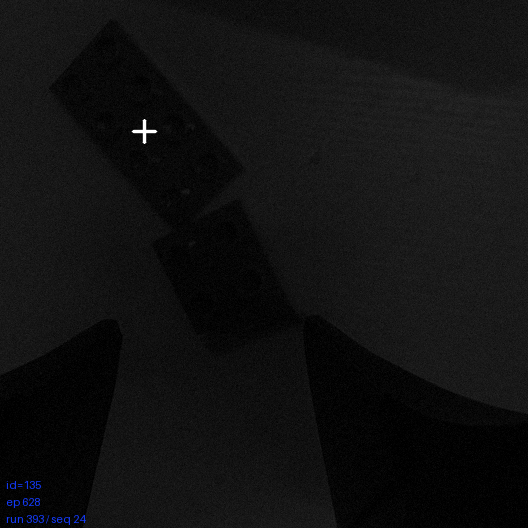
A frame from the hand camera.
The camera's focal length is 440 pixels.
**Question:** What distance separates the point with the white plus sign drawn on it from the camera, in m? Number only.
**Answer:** 0.143

